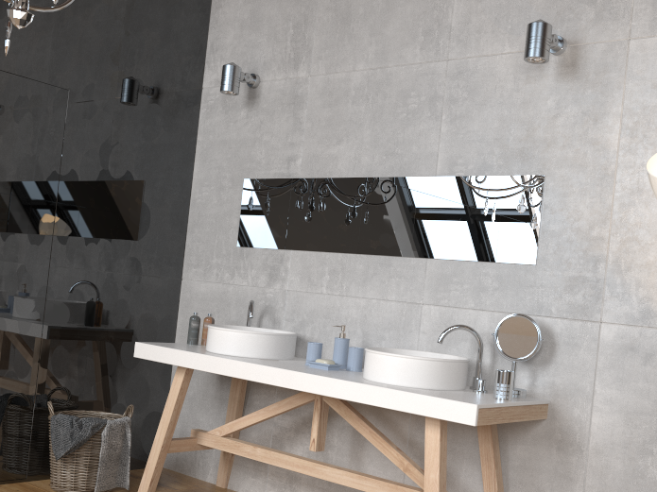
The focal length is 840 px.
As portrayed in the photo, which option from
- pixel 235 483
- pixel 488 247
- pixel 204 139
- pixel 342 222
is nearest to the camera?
pixel 488 247

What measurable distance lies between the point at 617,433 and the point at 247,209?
236 cm

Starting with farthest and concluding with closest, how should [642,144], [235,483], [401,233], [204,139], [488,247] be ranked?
[204,139] > [235,483] > [401,233] > [488,247] > [642,144]

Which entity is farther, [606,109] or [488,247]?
[488,247]

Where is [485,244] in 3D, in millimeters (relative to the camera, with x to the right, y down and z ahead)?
(683, -9, 3622)

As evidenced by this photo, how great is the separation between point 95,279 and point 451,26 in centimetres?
226

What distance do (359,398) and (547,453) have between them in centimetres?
80

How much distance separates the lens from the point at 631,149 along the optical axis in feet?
10.6

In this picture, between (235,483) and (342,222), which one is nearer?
(342,222)

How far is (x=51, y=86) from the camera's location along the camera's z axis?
14.2ft

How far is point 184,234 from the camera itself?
498 cm

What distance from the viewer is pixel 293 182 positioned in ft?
14.6

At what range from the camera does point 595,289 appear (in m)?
3.27

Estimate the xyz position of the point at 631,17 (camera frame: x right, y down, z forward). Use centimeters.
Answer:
(120, -91, 331)

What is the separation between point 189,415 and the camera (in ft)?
15.7

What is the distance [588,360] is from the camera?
3.25 metres

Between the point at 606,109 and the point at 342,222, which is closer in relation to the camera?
the point at 606,109

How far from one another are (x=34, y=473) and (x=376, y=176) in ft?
7.55

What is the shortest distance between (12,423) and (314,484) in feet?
5.01

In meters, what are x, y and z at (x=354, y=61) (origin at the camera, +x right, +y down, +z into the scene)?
(0.14, -0.92, 4.26)

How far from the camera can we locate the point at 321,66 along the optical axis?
441 cm

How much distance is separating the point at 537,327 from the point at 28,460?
266cm

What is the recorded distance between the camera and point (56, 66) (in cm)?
435
